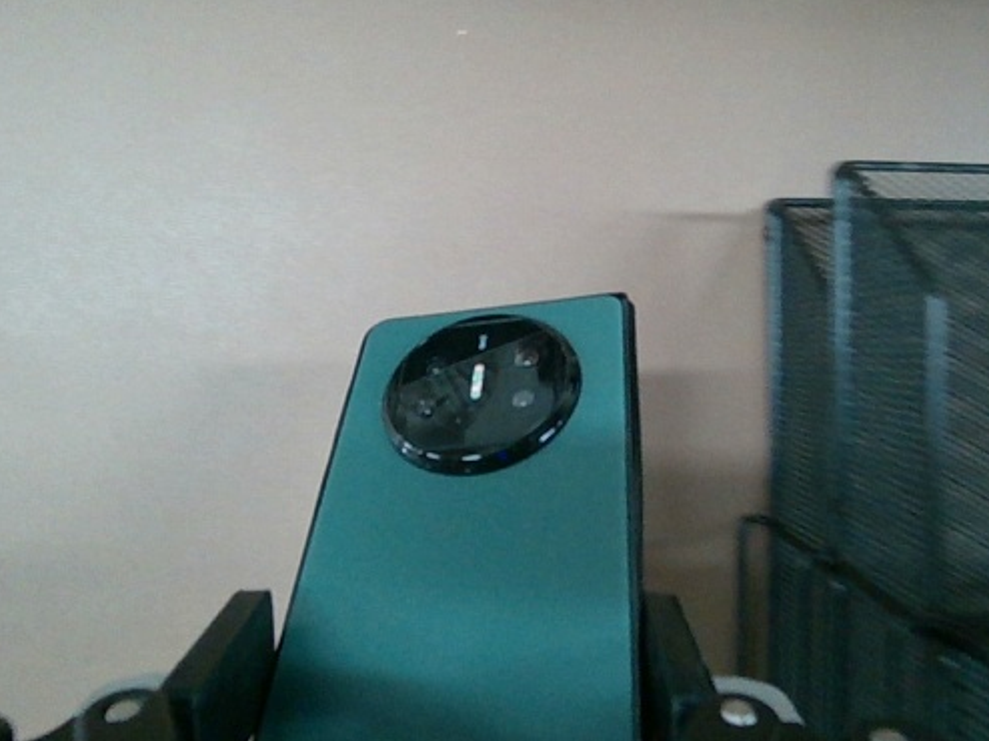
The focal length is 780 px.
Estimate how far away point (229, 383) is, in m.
0.32
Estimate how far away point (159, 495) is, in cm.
31.6
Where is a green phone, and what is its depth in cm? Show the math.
Location: (469, 601)
Endpoints: (303, 557), (639, 557)
Size in the image = 639 - 303 = 336 px
Physical size ≈ 6.5 cm
Distance from the camera = focal length * physical size / size in the image = 780 * 6.5 / 336 = 15.1 cm
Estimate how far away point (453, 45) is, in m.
0.33
